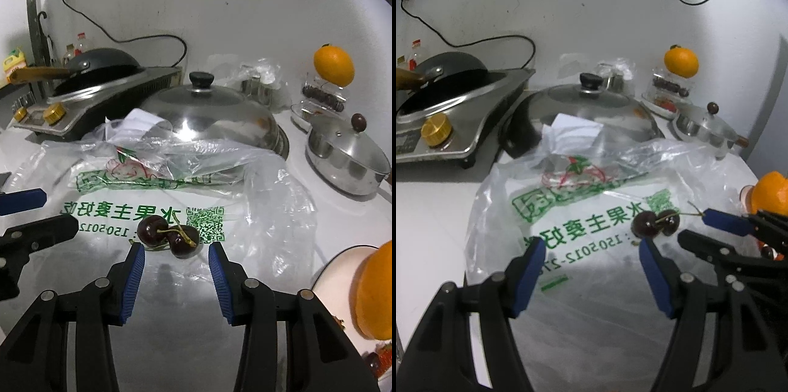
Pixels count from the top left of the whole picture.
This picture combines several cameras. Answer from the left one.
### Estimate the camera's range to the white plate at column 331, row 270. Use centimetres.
Its depth is about 12.4 centimetres.

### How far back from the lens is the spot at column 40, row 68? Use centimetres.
Its depth is about 20.2 centimetres.

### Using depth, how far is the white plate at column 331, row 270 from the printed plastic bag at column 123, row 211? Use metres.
About 0.215 metres.

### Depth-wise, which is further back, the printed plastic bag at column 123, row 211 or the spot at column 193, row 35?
My answer is the spot at column 193, row 35.

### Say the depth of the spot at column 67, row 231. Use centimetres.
The camera is 10.6 centimetres from the spot at column 67, row 231.

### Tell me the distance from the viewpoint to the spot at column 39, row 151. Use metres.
I'd say 0.147 metres.

